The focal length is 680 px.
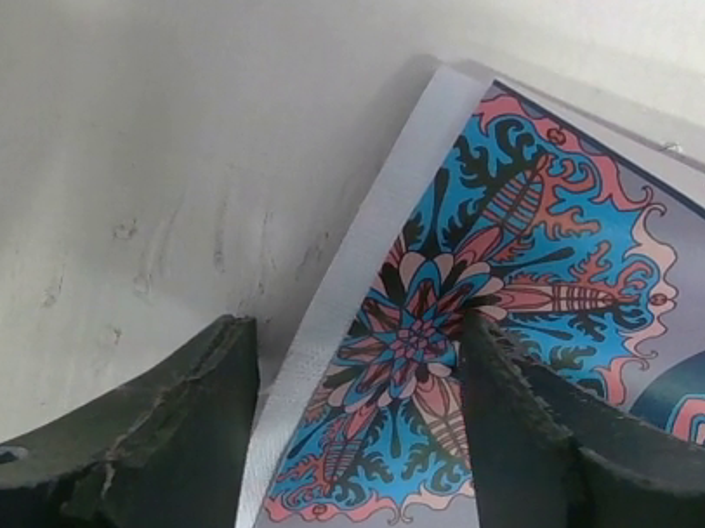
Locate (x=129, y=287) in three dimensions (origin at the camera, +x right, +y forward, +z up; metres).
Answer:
(-0.047, 0.143, -0.005)

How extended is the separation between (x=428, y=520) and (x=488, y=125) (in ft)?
0.29

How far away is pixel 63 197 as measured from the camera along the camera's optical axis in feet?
0.45

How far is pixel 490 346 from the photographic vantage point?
0.393 ft

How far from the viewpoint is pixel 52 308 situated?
5.63 inches

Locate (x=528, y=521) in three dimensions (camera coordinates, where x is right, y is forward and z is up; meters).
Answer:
(0.022, 0.084, -0.032)

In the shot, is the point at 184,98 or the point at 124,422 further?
the point at 184,98

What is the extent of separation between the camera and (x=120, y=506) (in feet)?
0.22

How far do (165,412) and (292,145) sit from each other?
0.06 meters

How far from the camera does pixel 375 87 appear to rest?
0.437 ft

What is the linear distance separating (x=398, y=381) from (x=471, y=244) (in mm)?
34

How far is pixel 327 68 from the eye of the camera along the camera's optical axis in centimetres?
13.2

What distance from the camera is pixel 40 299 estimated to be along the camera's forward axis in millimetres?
142

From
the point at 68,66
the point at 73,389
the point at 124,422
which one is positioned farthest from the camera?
the point at 73,389

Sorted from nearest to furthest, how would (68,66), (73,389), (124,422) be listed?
(124,422), (68,66), (73,389)

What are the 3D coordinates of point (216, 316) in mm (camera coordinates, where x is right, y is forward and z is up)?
(-29, 146, -11)

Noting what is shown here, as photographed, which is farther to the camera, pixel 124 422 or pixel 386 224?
pixel 386 224

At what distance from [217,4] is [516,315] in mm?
85

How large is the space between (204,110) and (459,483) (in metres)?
0.10

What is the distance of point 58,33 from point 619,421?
0.12m

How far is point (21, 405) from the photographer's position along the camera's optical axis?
15.0 centimetres

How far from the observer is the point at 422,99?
131 mm

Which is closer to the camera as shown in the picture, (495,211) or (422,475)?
(495,211)
